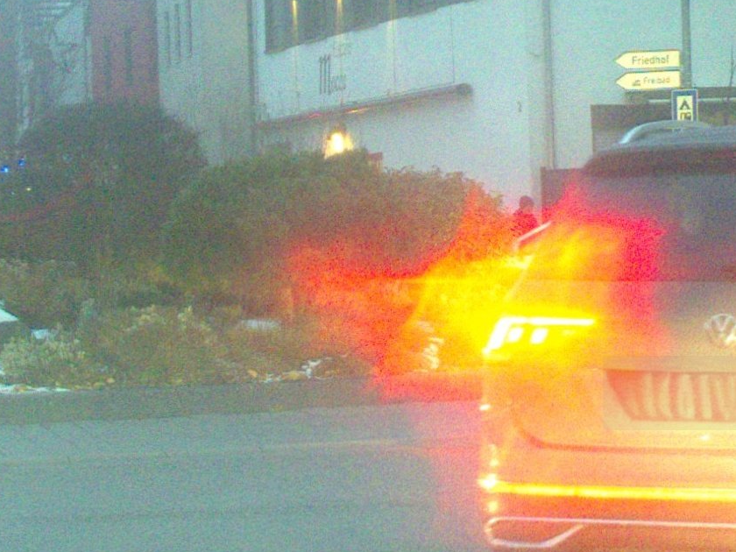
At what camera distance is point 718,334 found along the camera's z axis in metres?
8.57

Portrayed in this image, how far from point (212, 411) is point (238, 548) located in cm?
571

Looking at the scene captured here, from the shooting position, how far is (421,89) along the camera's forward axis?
47.7 m

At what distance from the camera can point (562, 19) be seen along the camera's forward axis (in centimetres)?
4198

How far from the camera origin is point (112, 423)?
55.8 ft

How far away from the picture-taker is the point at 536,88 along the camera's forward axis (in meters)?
42.7

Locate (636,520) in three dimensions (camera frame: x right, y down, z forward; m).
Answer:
(0.77, 0.69, 8.56)

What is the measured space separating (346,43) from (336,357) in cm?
3339

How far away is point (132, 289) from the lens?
20.9m

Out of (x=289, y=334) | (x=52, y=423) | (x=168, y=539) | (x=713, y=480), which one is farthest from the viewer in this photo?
(x=289, y=334)

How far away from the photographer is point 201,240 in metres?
19.4

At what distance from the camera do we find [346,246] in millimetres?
19163

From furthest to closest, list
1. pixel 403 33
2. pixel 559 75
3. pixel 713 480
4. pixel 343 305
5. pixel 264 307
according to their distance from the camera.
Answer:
pixel 403 33 > pixel 559 75 > pixel 264 307 > pixel 343 305 > pixel 713 480

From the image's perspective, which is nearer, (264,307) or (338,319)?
(338,319)

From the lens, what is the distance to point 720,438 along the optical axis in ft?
28.1

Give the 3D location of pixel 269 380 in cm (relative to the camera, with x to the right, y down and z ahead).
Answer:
(-60, 63, 1815)

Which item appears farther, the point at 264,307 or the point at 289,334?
the point at 264,307

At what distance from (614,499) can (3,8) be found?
60003mm

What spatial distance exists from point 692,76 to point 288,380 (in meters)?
22.1

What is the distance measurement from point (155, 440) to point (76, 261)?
5496mm

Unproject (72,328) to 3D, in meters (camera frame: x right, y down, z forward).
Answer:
(-2.03, 0.35, 20.64)

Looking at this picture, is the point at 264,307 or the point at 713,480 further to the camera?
the point at 264,307

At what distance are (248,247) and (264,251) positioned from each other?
0.89 ft
